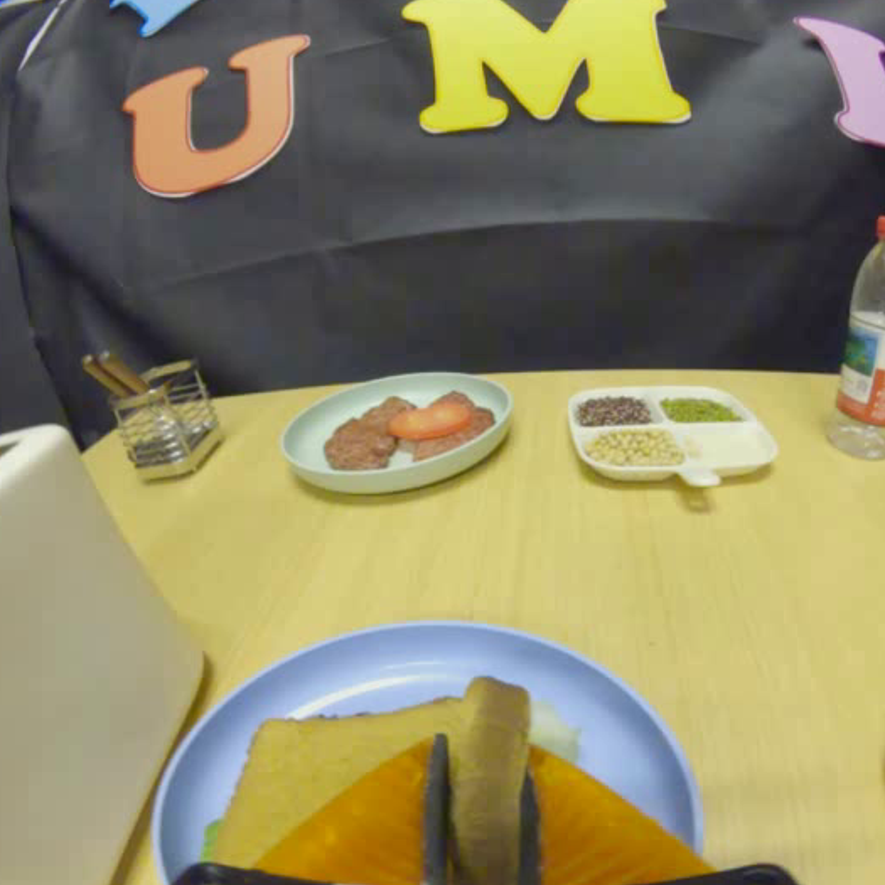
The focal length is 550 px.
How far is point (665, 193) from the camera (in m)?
0.57
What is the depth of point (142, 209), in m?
0.55
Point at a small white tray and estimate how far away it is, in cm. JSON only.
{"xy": [730, 449], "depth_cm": 39.8}
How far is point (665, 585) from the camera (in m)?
0.29
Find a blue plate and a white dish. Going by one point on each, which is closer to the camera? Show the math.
Blue plate: pixel (386, 668), depth ≈ 23.4 cm
White dish: pixel (423, 386), depth ≈ 53.2 cm
Depths: 23.4 < 53.2
Answer: blue plate
